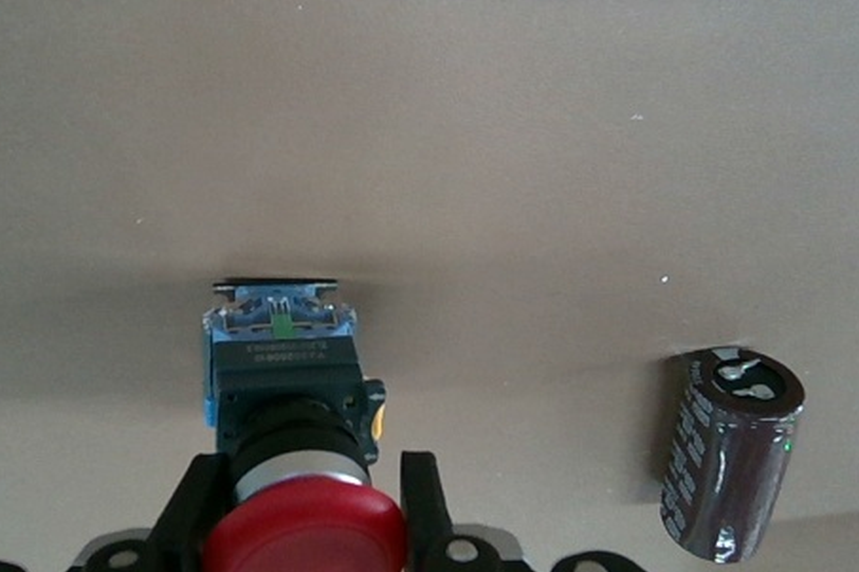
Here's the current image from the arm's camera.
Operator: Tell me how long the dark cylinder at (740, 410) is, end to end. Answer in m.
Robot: 0.066
